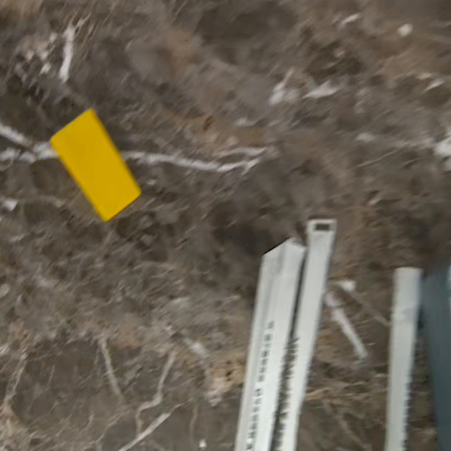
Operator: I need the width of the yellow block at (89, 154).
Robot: The width of the yellow block at (89, 154) is 0.031 m.
